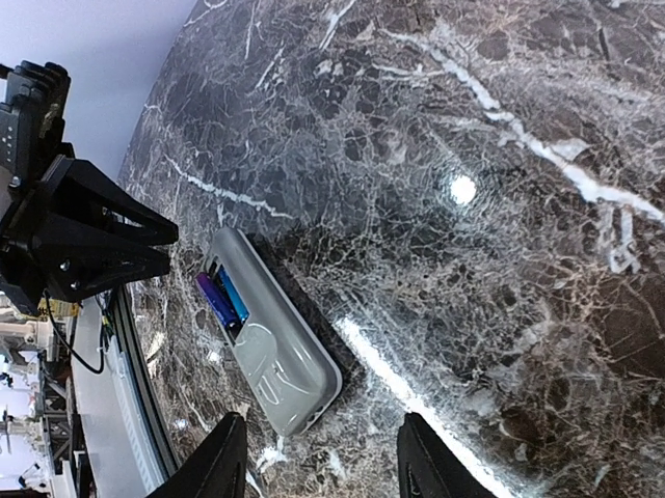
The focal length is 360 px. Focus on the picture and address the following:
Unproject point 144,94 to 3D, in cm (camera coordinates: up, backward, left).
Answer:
(29.4, -57.5, 33.7)

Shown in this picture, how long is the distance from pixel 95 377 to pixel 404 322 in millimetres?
621

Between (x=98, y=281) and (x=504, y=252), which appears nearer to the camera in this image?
(x=504, y=252)

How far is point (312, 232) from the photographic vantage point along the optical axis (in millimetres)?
187

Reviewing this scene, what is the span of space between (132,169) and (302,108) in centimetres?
42.8

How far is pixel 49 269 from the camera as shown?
161mm

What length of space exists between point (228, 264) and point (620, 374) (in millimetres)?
196

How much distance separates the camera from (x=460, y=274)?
0.13 metres

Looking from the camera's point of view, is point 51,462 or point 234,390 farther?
point 51,462

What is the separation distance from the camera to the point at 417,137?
0.15 m

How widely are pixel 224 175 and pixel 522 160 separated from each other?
217 millimetres

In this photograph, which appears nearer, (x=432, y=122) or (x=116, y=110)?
(x=432, y=122)

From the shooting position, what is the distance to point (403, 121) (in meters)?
0.16

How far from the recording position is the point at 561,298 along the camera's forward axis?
0.324ft

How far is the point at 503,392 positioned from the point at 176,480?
4.13 inches

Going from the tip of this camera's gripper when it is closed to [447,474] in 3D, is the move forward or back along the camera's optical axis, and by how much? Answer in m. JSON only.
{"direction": "back", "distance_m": 0.033}

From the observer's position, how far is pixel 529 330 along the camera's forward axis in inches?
4.13

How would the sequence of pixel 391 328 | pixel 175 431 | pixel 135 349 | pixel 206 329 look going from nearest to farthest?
1. pixel 391 328
2. pixel 206 329
3. pixel 175 431
4. pixel 135 349

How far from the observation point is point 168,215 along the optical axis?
0.35 metres

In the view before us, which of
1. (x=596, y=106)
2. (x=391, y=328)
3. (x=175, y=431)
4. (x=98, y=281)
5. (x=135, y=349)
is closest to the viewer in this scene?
(x=596, y=106)

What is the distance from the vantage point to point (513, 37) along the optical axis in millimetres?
119

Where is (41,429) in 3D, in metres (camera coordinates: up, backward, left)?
(-1.526, -2.103, 2.397)

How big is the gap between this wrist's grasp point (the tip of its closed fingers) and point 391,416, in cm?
5.4

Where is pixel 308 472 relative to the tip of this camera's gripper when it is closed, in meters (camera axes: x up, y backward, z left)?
(-0.065, -0.068, 0.008)

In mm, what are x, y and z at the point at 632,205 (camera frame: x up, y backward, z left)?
(14, -85, -100)

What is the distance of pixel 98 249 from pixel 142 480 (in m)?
0.33

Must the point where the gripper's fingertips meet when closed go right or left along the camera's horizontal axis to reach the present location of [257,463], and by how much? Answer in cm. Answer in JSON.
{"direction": "left", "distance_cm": 4.1}
